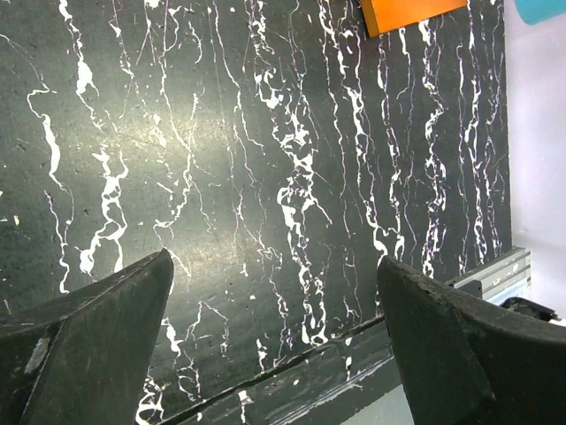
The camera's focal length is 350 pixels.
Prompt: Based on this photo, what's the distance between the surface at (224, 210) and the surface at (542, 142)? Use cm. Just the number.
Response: 64.7

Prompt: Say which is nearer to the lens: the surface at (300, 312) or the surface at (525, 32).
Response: surface at (300, 312)

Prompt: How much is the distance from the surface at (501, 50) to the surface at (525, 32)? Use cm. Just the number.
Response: 6.6

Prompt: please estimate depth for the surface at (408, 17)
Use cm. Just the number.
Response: 47.6

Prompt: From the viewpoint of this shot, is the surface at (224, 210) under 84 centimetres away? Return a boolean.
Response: true

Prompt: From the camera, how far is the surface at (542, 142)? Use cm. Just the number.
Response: 65.7

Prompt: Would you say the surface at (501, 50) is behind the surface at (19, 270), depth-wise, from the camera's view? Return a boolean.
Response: true

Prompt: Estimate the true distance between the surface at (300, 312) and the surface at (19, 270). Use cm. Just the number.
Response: 29.9

